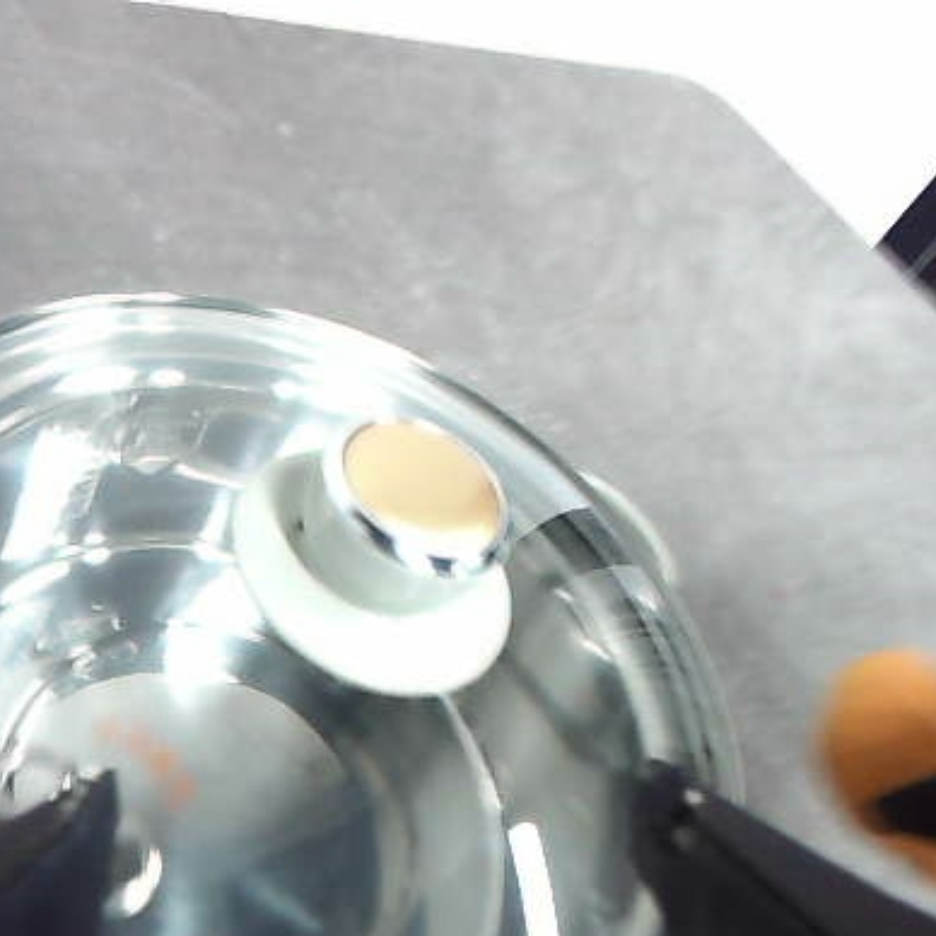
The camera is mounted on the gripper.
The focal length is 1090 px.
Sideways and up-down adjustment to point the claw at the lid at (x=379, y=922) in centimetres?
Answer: right 0.0; down 16.2
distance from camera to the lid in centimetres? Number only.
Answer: 36.3
